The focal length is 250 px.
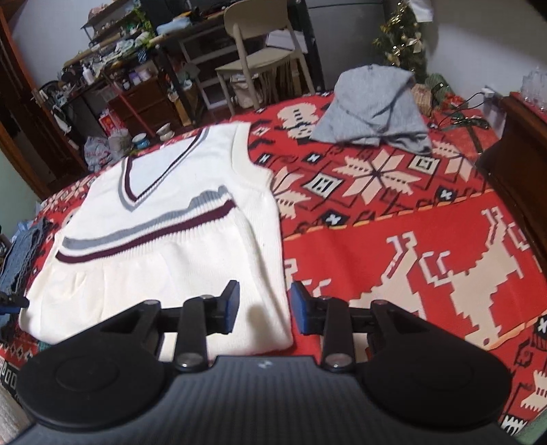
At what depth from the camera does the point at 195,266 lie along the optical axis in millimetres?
242

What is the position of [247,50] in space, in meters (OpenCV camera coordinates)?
(-0.127, -1.312, 1.585)

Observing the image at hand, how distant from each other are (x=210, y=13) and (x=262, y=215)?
187.7 cm

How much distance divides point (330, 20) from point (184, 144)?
1418mm

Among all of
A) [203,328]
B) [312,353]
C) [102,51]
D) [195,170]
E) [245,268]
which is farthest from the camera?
[102,51]

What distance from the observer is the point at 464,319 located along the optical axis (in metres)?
0.141

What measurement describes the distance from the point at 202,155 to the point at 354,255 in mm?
284

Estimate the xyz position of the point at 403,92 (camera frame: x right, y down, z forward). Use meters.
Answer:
(0.197, -0.185, 0.283)

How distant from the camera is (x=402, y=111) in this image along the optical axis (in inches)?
10.84

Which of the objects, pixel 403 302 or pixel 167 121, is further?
pixel 167 121

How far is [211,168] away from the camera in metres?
0.352

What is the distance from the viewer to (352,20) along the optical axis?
1130mm

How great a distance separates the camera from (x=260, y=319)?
19.0 centimetres

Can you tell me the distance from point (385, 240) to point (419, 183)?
0.290 feet

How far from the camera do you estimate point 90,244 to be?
1.083 ft

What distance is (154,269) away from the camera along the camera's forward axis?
257 mm

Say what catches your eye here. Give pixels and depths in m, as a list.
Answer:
- red patterned blanket [393, 246]: 0.203 m

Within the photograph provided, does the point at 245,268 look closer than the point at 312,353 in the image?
No
